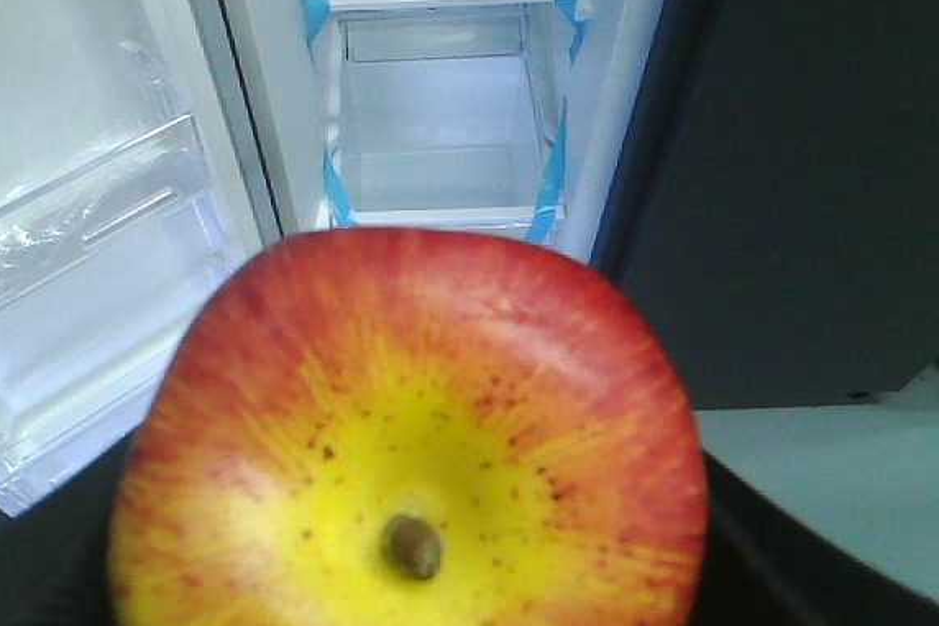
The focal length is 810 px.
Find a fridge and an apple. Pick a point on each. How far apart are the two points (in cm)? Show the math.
Fridge: pixel (447, 119), depth ≈ 131.0 cm
Apple: pixel (411, 429), depth ≈ 8.7 cm
Difference across the image ≈ 27.0 cm
Depth difference = 131.0 - 8.7 = 122.3 cm
Distance = √(difference across the image² + depth difference²) = √(27.0² + 122.3²) = 125.2 cm
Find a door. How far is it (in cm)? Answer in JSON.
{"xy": [22, 68], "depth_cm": 55.1}
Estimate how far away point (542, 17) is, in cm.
112.1
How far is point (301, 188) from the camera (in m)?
0.906
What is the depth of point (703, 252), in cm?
89.0
